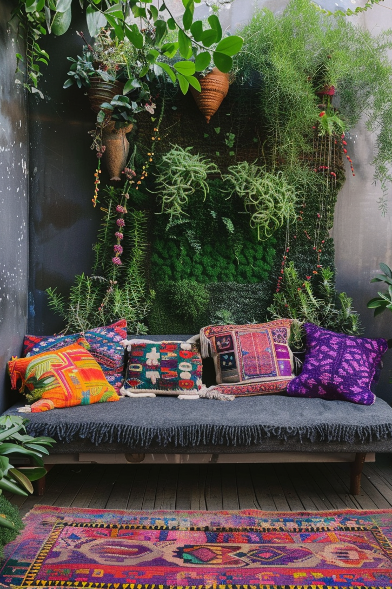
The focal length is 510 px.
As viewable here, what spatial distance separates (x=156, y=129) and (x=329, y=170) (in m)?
1.09

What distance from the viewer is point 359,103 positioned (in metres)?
3.15

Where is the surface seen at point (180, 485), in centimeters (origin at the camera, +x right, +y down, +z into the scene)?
(-8, 98, 263)

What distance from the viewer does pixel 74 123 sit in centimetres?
316

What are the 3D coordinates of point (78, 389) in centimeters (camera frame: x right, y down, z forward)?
(-59, 47, 258)

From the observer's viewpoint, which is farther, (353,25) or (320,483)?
(353,25)

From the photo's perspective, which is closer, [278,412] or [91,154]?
[278,412]

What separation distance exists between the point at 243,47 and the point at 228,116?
0.39 meters

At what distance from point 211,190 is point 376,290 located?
1240 millimetres

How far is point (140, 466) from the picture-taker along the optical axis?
2.91 m

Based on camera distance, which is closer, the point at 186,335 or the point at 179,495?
the point at 179,495

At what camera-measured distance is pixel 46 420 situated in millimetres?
2370

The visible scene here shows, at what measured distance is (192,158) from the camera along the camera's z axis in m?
3.06

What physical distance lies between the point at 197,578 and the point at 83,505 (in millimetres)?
778

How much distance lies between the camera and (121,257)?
3.16m

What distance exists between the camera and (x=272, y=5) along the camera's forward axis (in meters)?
3.20

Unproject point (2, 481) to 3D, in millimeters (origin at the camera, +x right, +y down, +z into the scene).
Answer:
(-642, 622, 1717)

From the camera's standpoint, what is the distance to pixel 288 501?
96.5 inches

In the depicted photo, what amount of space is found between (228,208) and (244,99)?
2.19 ft

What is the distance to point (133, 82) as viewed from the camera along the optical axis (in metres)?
2.83

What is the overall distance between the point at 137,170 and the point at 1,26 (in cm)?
100
